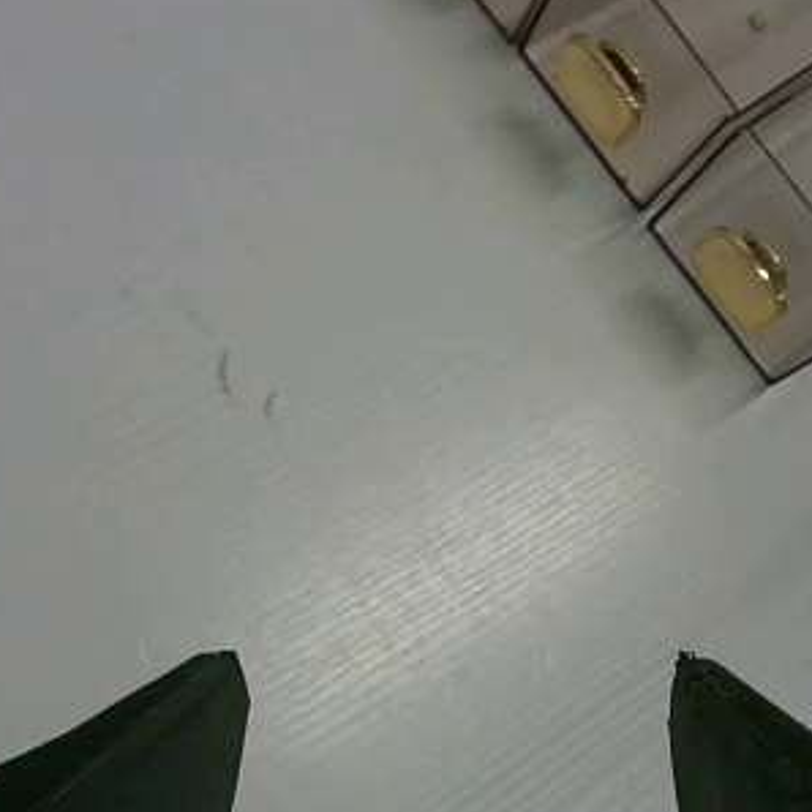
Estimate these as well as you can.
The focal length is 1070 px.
[request] If the robot shifts sideways to the camera's right, does it go toward or away from the gold stud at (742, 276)?
[reply] toward
[request] Would the NumPy slice img[:, :img.shape[1] // 2] include the gold stud?
[reply] no
